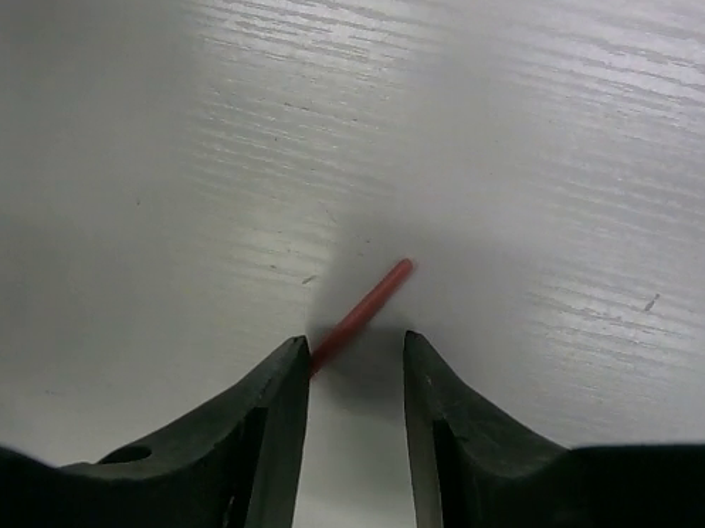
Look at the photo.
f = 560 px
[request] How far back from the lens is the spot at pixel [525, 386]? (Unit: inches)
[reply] I'd estimate 6 in.
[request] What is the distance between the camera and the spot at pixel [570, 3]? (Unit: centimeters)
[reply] Close to 12 cm.
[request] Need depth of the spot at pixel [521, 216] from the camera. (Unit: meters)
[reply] Roughly 0.13 m.
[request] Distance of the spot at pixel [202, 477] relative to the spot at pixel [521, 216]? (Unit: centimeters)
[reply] About 10 cm apart.
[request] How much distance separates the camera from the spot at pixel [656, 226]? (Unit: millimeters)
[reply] 129 mm or so.
